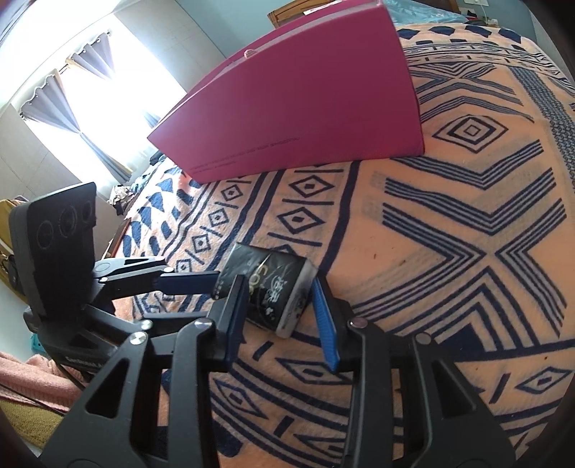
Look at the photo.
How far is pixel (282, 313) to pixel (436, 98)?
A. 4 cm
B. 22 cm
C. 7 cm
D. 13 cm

B. 22 cm

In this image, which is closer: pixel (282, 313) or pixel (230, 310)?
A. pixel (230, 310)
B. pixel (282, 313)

A. pixel (230, 310)

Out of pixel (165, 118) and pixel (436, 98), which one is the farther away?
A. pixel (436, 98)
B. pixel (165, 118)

B. pixel (165, 118)

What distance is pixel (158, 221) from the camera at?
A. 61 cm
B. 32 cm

B. 32 cm

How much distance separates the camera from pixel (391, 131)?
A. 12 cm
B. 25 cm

A. 12 cm

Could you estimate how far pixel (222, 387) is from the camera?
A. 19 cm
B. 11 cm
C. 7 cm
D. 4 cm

B. 11 cm

